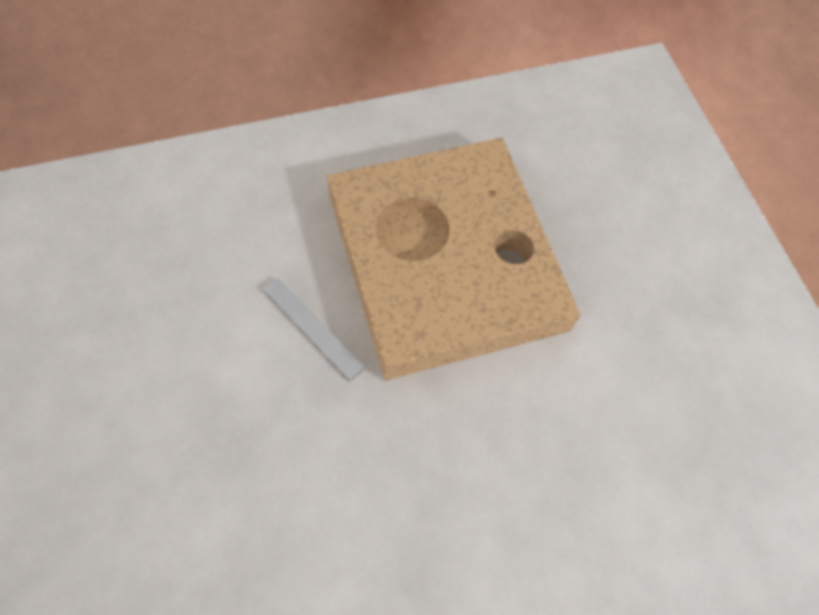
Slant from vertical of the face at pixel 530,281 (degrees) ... 90
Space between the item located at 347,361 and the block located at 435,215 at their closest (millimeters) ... 11
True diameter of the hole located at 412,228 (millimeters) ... 52
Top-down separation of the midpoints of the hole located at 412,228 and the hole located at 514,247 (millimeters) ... 72
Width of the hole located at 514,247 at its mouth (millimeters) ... 28
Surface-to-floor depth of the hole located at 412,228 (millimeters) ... 14
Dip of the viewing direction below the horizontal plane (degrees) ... 64
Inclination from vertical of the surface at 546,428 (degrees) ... 90
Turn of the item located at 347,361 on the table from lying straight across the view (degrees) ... 47
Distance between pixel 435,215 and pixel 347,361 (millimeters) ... 127
